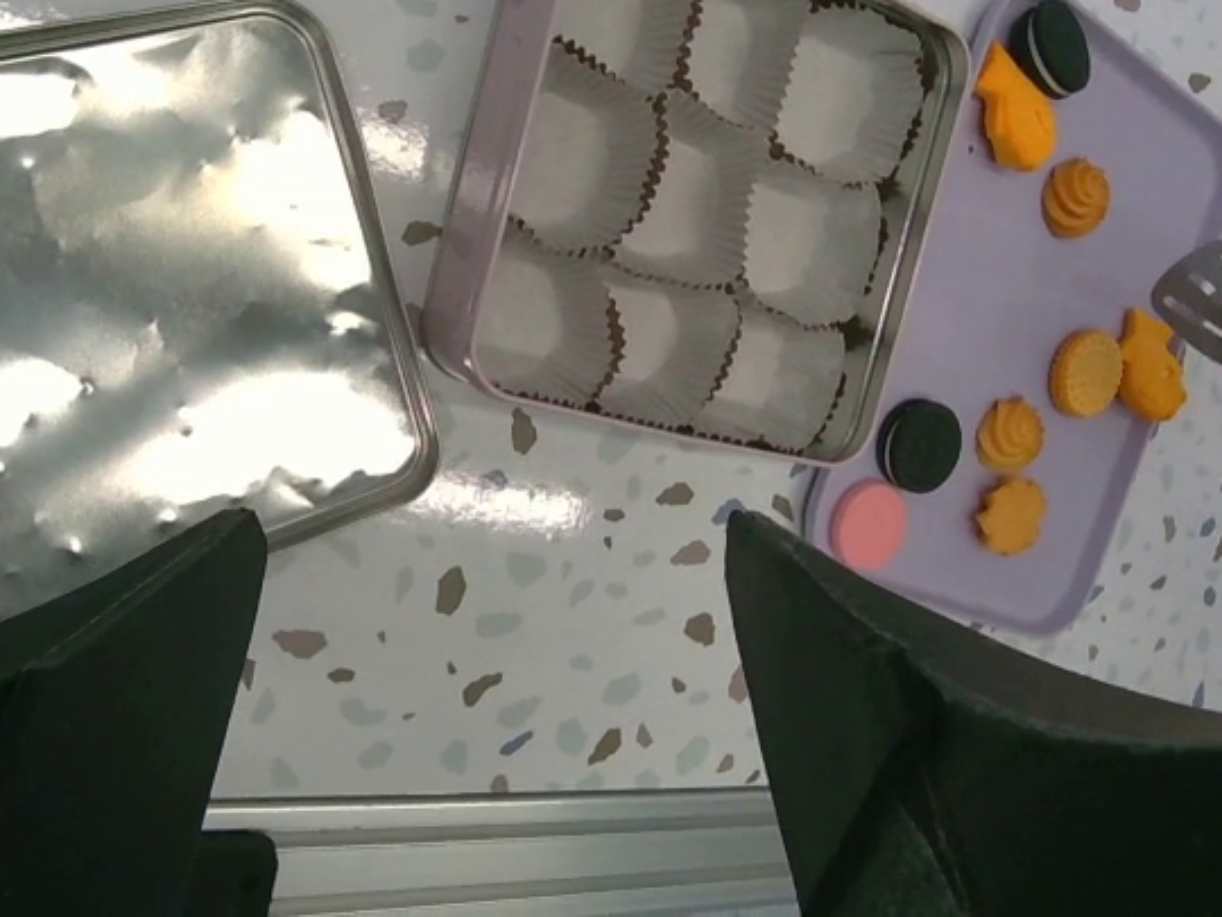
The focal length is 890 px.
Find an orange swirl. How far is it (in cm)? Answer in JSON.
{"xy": [1010, 431], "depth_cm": 45.7}
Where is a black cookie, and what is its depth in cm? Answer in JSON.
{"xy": [919, 440], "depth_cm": 43.2}
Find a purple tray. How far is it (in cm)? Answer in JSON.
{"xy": [1001, 293], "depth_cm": 45.3}
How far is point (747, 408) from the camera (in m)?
0.384
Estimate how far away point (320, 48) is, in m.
0.304
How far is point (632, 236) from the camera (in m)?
0.354
